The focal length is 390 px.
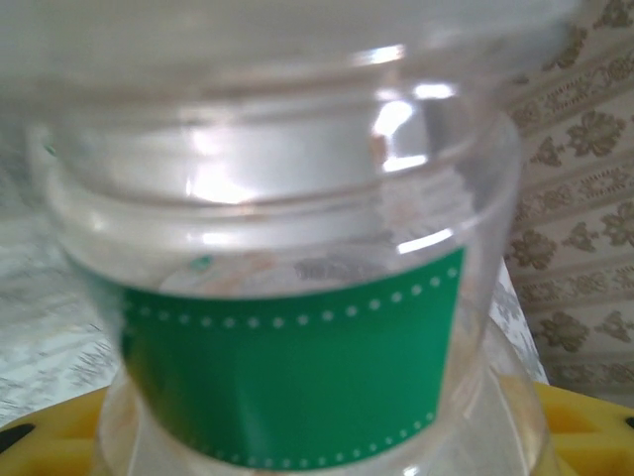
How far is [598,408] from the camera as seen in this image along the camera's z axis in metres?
0.067

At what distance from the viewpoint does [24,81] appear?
163 millimetres

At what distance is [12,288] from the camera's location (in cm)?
20.4

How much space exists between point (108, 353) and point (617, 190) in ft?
2.116

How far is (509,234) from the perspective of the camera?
25.91 inches

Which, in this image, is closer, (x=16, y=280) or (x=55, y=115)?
(x=55, y=115)

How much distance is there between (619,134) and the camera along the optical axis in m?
0.530

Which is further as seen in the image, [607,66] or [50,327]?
[607,66]

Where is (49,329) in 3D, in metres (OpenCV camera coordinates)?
(-0.149, 0.050, 0.209)

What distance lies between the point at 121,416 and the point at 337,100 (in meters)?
0.193

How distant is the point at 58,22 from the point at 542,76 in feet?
2.087

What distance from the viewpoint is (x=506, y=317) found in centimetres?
55.5

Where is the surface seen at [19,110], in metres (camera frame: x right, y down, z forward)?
(-0.128, -0.054, 0.162)

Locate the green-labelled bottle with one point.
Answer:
(287, 367)

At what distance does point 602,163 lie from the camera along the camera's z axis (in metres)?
0.548

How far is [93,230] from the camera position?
0.171 meters

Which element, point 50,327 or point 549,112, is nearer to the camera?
point 50,327

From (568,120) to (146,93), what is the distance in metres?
0.604
